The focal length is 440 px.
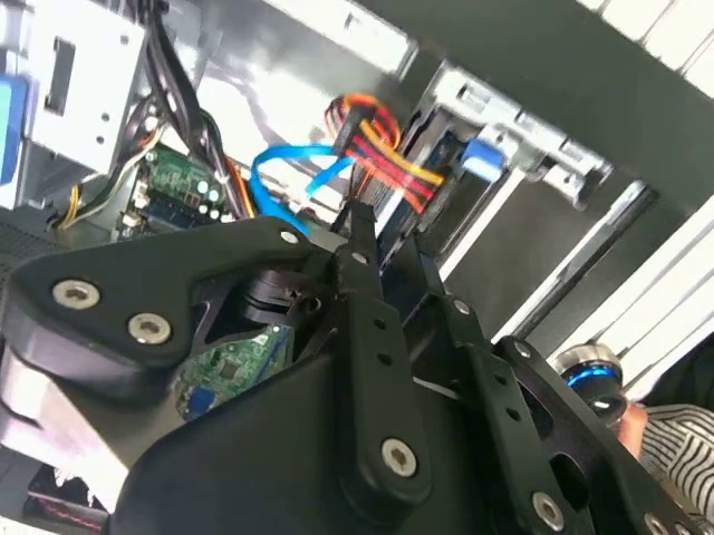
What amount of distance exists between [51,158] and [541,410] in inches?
8.99

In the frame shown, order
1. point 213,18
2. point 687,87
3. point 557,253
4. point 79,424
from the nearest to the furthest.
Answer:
1. point 79,424
2. point 687,87
3. point 557,253
4. point 213,18

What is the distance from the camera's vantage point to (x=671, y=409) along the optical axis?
2.274ft

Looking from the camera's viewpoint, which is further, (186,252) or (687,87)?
(687,87)

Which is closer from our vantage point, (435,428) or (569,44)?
(435,428)

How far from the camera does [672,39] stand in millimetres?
308

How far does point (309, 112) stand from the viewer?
0.327 metres

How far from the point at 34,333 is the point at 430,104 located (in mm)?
209

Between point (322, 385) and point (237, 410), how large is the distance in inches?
0.67

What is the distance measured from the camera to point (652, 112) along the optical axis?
0.157 m

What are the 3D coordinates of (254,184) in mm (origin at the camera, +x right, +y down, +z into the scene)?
(-43, -35, 188)

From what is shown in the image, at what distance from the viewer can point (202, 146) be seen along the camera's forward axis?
26.0 cm

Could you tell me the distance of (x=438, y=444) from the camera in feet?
0.258

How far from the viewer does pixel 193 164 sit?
0.331m

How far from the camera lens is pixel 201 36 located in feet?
0.813

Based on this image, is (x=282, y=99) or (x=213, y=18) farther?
(x=282, y=99)

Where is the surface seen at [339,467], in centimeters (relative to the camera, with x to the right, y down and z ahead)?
(-0.2, 3.0, 6.4)

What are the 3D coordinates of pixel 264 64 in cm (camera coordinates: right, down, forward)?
(-6.3, -14.2, 30.9)

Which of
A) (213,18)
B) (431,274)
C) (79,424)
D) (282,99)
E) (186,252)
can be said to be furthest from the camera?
(282,99)

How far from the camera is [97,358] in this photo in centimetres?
6.2

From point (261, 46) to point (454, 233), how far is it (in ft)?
0.657

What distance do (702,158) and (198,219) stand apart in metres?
0.308

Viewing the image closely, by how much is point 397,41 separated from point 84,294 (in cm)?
12.8
